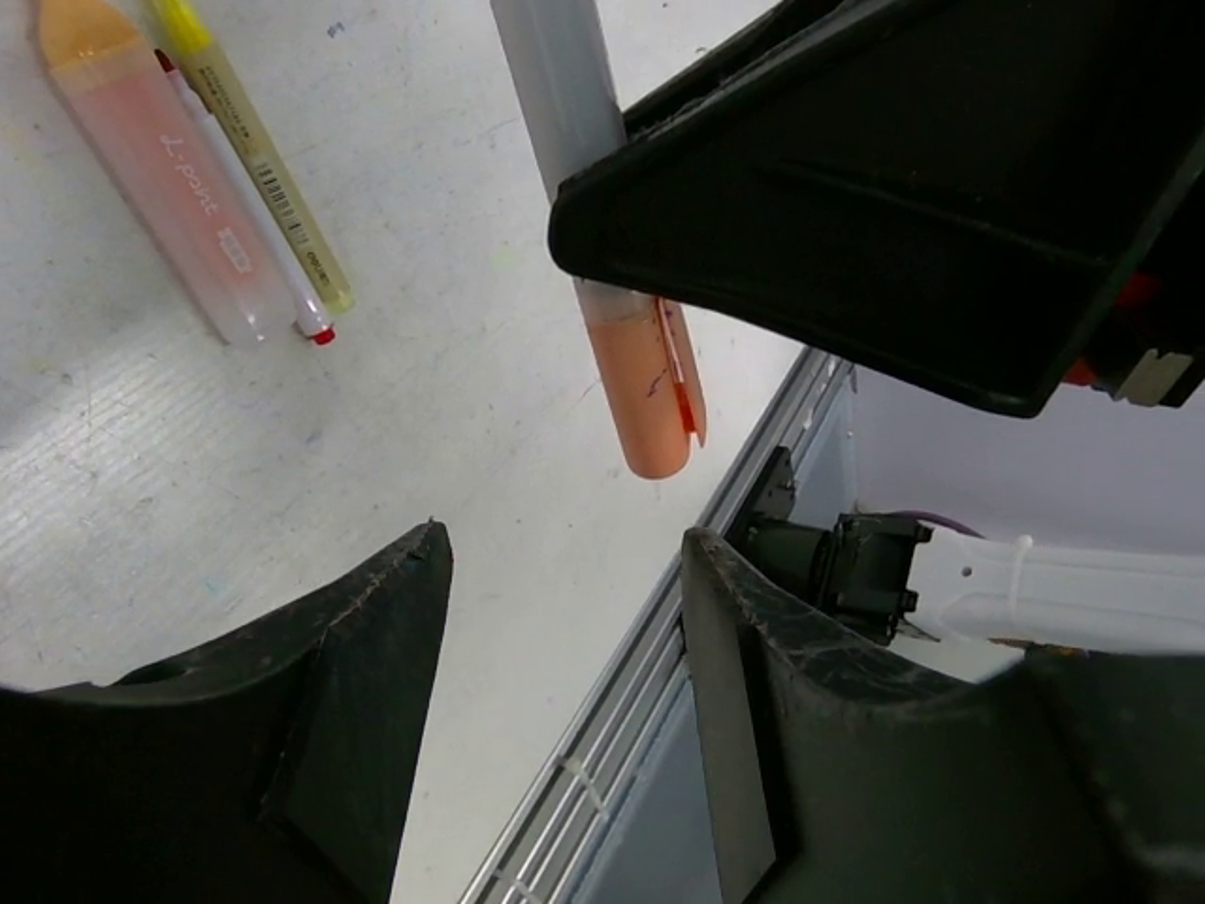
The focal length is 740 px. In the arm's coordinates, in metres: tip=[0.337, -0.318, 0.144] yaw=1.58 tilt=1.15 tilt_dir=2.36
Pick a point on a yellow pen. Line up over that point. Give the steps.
Yellow pen: at (202, 61)
Where the gripper would land: (207, 472)
Offset right in the image: about 0.002 m
Offset up in the image: about 0.112 m
Image right, in the arm's axes = (cos(yaw), sin(yaw)) = (cos(1.58), sin(1.58)) = (-0.009, 1.000)
Image up, in the arm's axes = (-sin(yaw), cos(yaw)) = (-1.000, -0.009)
Move = offset right * image right + offset up * image up = 0.002 * (-0.009, 1.000) + 0.112 * (-1.000, -0.009) = (-0.112, 0.001) m
New position = tip + move = (0.337, -0.318) + (-0.112, 0.001) = (0.225, -0.317) m
Length of the move = sqrt((-0.112)^2 + 0.001^2) = 0.112 m
Lined up before moving (within 0.02 m)? 0.112 >= 0.02, so no
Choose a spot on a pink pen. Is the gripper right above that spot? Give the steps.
Pink pen: at (164, 168)
Where the gripper would land: (207, 472)
Offset right in the image: about -0.013 m
Offset up in the image: about 0.082 m
Image right, in the arm's axes = (cos(yaw), sin(yaw)) = (cos(1.58), sin(1.58)) = (-0.009, 1.000)
Image up, in the arm's axes = (-sin(yaw), cos(yaw)) = (-1.000, -0.009)
Move = offset right * image right + offset up * image up = -0.013 * (-0.009, 1.000) + 0.082 * (-1.000, -0.009) = (-0.082, -0.014) m
New position = tip + move = (0.337, -0.318) + (-0.082, -0.014) = (0.255, -0.332) m
Length of the move = sqrt((-0.082)^2 + (-0.014)^2) = 0.083 m
Lined up (within 0.02 m)? 0.083 >= 0.02, so no
